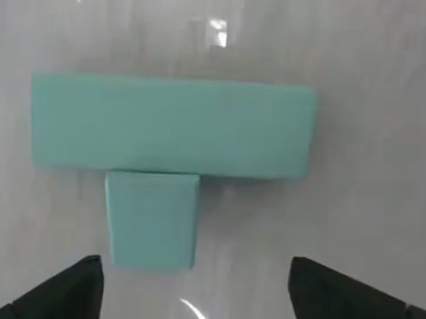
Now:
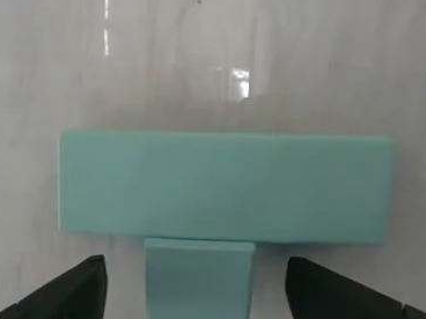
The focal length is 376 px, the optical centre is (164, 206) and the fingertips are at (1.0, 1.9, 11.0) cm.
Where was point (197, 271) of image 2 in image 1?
[152, 199]
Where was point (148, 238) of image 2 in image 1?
[111, 172]
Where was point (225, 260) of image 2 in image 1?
[175, 190]
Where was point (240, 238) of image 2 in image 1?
[188, 171]
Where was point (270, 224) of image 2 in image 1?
[213, 160]
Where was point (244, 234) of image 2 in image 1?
[192, 168]
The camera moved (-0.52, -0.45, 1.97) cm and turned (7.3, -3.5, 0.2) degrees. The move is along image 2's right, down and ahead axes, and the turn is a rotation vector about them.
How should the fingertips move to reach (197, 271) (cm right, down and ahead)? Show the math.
Same point in image 1: (152, 199)
Lens distortion: small
Without the rotation = (152, 199) rotated by (-7.3, 3.5, -0.2) degrees = (175, 247)
Parallax in y = 247 - 271 = -24 px
Pixels from centre = 247 - 206 = 41 px
Depth = (focal length * move down - pixels from centre * move ahead) / parallax = (376 * (-0.45) - 41 * 1.97) / (-24) = (-169.2 - 80.77) / (-24) = -249.97 / (-24) = 10.4 cm
Right of the camera = (x - centre x) * depth / focal length = (197 - 164) * 10.4 / 376 = 0.9 cm
Down from the camera = (y - centre y) * depth / focal length = (271 - 206) * 10.4 / 376 = 1.8 cm
Offset = (right, down, depth) - fingertips = (0.9, 1.8, 10.4) - (1.0, 1.9, 11.0) = (-0.1, -0.1, -0.6) cm
Between the fingers? yes
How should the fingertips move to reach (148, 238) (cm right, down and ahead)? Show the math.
Same point in image 1: (111, 172)
Lens distortion: small
Without the rotation = (111, 172) rotated by (-7.3, 3.5, -0.2) degrees = (134, 220)
Parallax in y = 220 - 238 = -18 px
Pixels from centre = 220 - 206 = 14 px
Depth = (focal length * move down - pixels from centre * move ahead) / parallax = (376 * (-0.45) - 14 * 1.97) / (-18) = (-169.2 - 27.58) / (-18) = -196.78 / (-18) = 10.9 cm
Right of the camera = (x - centre x) * depth / focal length = (148 - 164) * 10.9 / 376 = -0.5 cm
Down from the camera = (y - centre y) * depth / focal length = (238 - 206) * 10.9 / 376 = 0.9 cm
Offset = (right, down, depth) - fingertips = (-0.5, 0.9, 10.9) - (1.0, 1.9, 11.0) = (-1.5, -1.0, -0.1) cm
Between the fingers? yes
